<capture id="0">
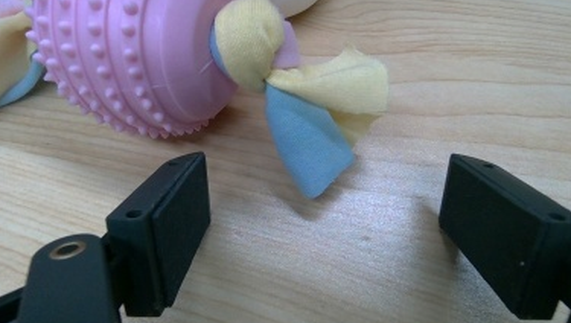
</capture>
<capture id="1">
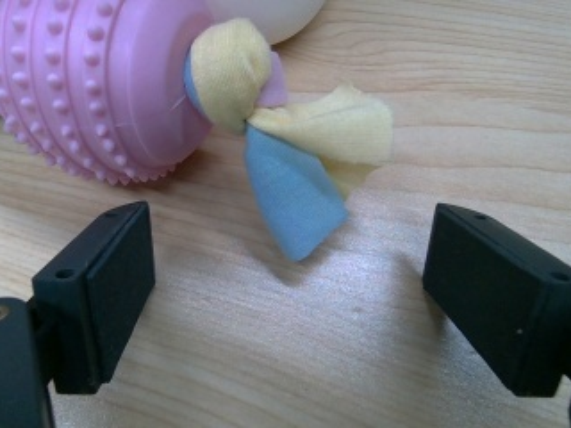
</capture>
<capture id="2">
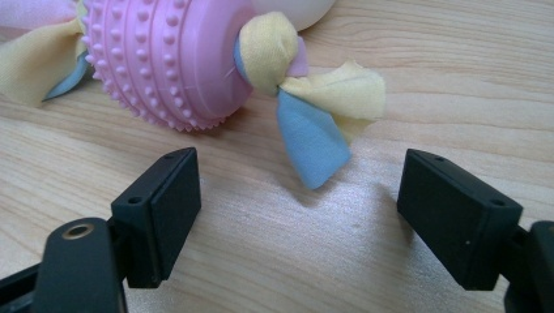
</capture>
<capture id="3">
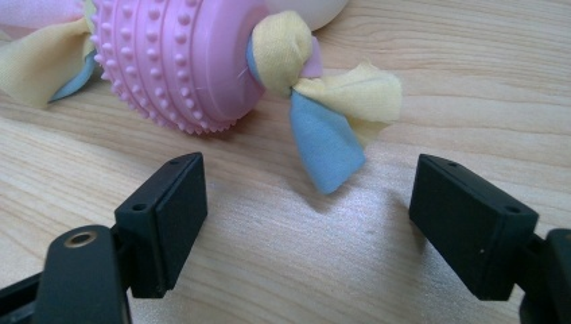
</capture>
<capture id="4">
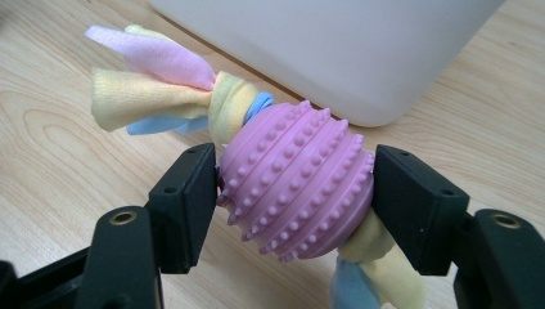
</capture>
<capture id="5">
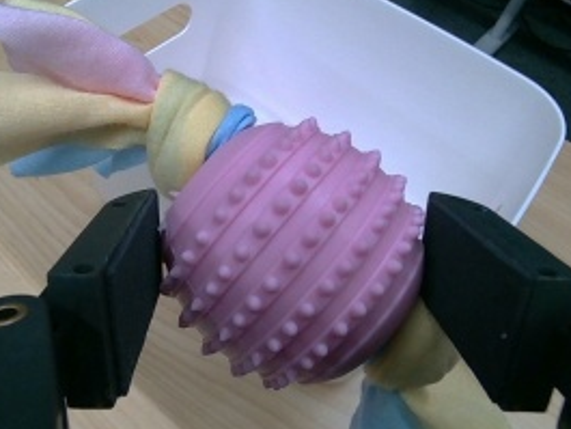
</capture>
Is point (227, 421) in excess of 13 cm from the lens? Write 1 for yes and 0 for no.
1
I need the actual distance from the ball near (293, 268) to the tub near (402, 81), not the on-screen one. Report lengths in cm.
About 26.9 cm.
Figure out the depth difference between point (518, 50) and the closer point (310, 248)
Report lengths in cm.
About 147.5 cm.
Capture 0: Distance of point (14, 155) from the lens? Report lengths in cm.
About 11.6 cm.
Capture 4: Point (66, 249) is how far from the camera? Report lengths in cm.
About 15.7 cm.
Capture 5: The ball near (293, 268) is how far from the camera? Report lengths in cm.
About 8.7 cm.
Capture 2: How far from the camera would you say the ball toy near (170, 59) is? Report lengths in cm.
About 7.5 cm.
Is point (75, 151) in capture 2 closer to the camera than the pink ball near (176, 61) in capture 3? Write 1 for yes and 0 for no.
0
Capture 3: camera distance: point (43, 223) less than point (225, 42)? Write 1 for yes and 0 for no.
0
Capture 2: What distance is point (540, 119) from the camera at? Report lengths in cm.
About 12.1 cm.
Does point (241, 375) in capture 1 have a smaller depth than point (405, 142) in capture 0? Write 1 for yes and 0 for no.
1
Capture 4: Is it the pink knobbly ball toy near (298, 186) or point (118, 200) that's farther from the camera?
Point (118, 200).
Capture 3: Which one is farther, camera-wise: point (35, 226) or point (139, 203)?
Point (35, 226).
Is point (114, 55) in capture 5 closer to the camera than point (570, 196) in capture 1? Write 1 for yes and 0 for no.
1
